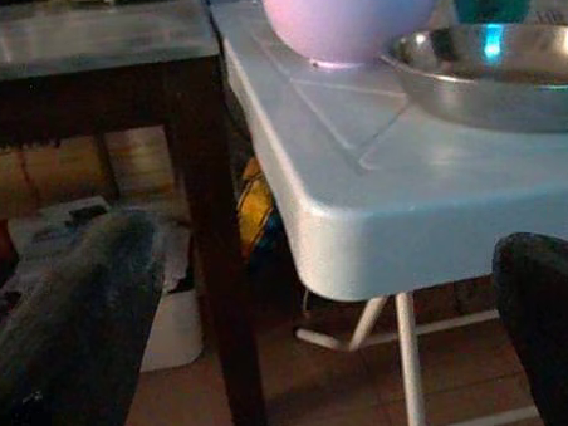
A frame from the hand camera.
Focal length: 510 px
Depth comparison of the spot at pixel x=204, y=179 and the spot at pixel x=417, y=273: the farther is the spot at pixel x=204, y=179.
Of the spot at pixel x=519, y=343 and the spot at pixel x=288, y=213, the camera is closer to the spot at pixel x=519, y=343.
In camera coordinates, the spot at pixel x=476, y=182 has a depth of 8 inches.
The depth at the spot at pixel x=530, y=132 is 10 inches.
Measured point to point, the spot at pixel x=476, y=182 and the spot at pixel x=530, y=132 are 3 inches apart.
The spot at pixel x=458, y=83 has a depth from the camera of 10 inches.
